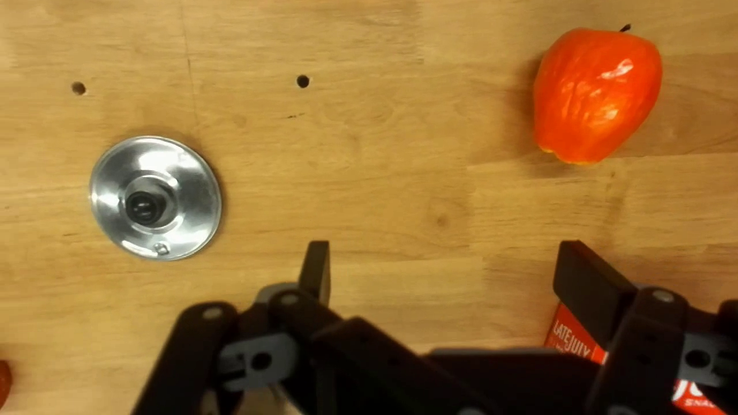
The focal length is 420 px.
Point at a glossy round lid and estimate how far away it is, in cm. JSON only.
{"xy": [154, 192], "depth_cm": 29.7}
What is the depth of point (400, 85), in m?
0.308
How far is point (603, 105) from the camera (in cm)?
25.0
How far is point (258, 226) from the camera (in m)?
0.328
